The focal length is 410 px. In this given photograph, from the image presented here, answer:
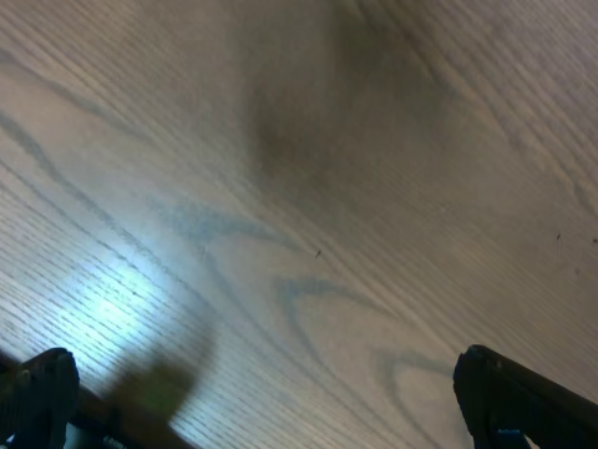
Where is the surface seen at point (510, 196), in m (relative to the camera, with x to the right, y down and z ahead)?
(0.186, -0.025, 0.372)

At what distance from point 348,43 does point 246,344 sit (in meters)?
0.262

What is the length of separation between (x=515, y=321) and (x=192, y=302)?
0.952 ft

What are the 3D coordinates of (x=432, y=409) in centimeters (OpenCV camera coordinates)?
(12.0, 16.7, 37.3)

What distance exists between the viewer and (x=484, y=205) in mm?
368

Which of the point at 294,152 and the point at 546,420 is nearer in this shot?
the point at 546,420

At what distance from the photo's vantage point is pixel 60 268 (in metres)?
0.302

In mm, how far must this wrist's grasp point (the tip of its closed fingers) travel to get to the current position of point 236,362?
257

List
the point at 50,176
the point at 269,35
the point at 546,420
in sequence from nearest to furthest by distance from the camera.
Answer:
1. the point at 546,420
2. the point at 50,176
3. the point at 269,35

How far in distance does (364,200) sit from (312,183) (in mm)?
47

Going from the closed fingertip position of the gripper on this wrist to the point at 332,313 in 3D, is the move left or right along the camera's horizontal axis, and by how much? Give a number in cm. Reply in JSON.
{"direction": "right", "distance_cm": 3.6}

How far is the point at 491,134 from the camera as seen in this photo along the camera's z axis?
0.364 m

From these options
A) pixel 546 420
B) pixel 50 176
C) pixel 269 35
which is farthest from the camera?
pixel 269 35

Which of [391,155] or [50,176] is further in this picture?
[391,155]

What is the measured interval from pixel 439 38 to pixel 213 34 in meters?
0.188

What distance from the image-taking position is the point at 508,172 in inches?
14.56

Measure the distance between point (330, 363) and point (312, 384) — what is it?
0.080 ft

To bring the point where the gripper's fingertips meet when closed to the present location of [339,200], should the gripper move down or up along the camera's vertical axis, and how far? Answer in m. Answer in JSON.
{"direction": "up", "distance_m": 0.054}

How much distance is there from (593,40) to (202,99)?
348 mm

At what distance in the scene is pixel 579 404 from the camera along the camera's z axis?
0.069 metres

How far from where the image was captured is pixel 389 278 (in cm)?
35.5

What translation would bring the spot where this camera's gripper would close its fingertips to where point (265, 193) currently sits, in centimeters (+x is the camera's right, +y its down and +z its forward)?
(-1.9, -5.9, 23.4)

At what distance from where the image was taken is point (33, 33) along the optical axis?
28.6 centimetres

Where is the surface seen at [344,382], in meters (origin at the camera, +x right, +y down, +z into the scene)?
(0.039, 0.137, 0.354)

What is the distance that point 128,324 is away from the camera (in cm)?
31.5

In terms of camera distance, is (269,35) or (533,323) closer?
(269,35)

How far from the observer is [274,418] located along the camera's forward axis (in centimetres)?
34.4
